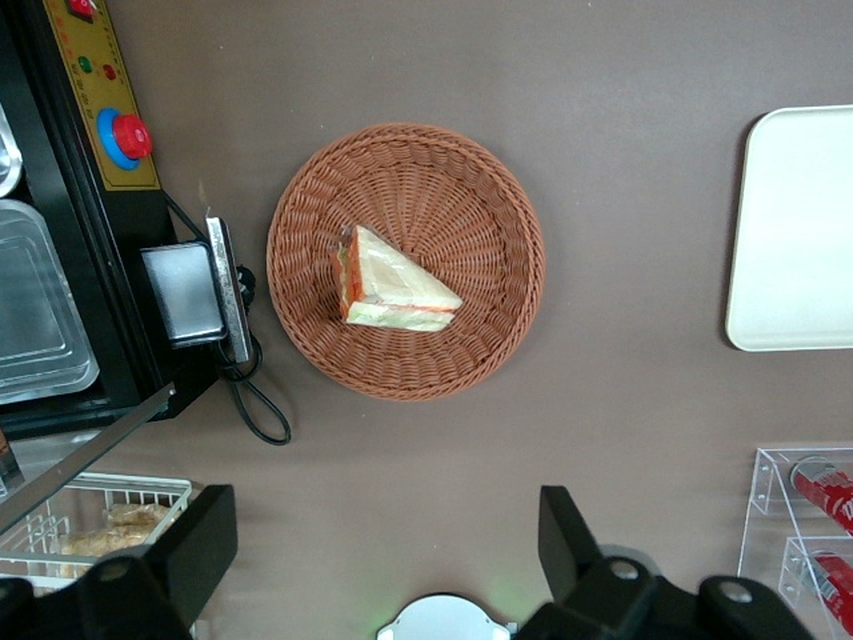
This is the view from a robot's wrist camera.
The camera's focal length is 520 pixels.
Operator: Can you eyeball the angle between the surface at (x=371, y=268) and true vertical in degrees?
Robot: 18
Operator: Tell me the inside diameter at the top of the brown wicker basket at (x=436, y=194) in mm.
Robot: 275
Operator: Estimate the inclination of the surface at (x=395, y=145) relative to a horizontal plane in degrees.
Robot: 61
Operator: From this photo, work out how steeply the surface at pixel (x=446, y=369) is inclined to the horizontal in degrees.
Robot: 46
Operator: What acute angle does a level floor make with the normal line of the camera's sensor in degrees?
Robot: 75
